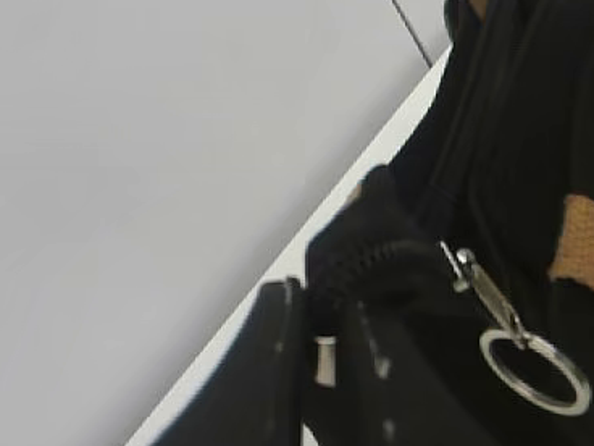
**Question:** How far back from the lens is the surface at (199, 97) (metres)? Use a full sentence.
**Answer:** From the viewpoint of this photo, the surface at (199, 97) is 0.489 m away.

**Question:** How much depth separates the surface at (7, 96) from the surface at (265, 238) (metres)? Use a full sentence.
**Answer:** With the surface at (7, 96) set to zero depth, the surface at (265, 238) sits at 0.146 m.

**Question:** Can you tell how far the surface at (97, 346) is from the camera (metres)? Use a full sentence.
**Answer:** Seen from the camera, the surface at (97, 346) lies at a depth of 0.492 m.

**Question:** Tell me the distance between the surface at (196, 259) and the surface at (431, 58). In metres, please. Use a full sentence.
**Answer:** The surface at (196, 259) and the surface at (431, 58) are 0.251 m apart.

**Question:** please estimate depth for the surface at (196, 259)
In metres, please. Use a full sentence.
**Answer:** The depth of the surface at (196, 259) is 0.523 m.

**Question:** The surface at (131, 196) closer than the surface at (431, 58)?
**Answer:** Yep

